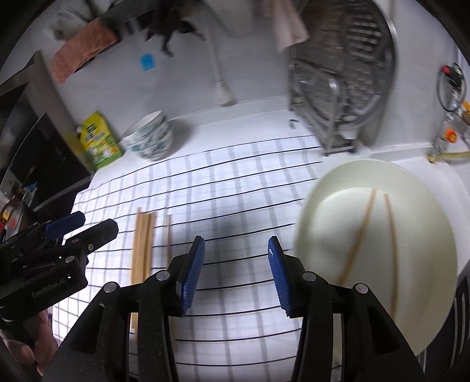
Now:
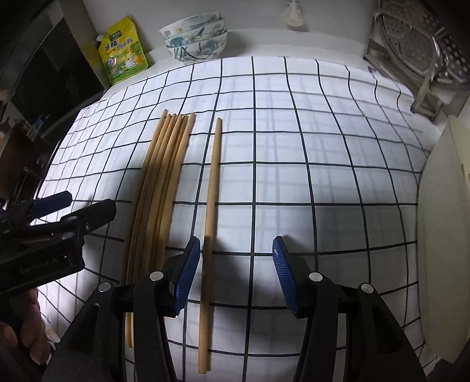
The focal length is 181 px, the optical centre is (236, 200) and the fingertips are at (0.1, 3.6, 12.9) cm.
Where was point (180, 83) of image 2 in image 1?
[144, 183]
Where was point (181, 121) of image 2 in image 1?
[149, 217]
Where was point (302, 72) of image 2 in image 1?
[222, 161]
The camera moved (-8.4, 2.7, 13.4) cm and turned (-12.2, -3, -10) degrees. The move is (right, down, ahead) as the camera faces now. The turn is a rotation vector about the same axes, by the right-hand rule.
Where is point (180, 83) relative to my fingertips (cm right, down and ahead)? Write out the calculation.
In image 1: (144, 183)
Lens distortion: too large to triangulate
Depth by eye ≈ 22.2 cm
Right of the camera ≈ -8.4 cm
Down from the camera ≈ -17.6 cm
From the fingertips = (right, down, depth) - fingertips = (-8.4, -17.6, 22.2) - (0.1, 3.6, 12.9) = (-8.5, -21.2, 9.3) cm
If I closed now, would that point be between the fingertips? no
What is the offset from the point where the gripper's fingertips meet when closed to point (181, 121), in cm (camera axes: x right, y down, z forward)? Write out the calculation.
In image 1: (149, 217)
Lens distortion: too large to triangulate
Depth by eye ≈ 18.9 cm
Right of the camera ≈ -6.3 cm
Down from the camera ≈ -9.2 cm
From the fingertips = (right, down, depth) - fingertips = (-6.3, -9.2, 18.9) - (0.1, 3.6, 12.9) = (-6.4, -12.8, 6.0) cm
If I closed now, would that point be between the fingertips? no
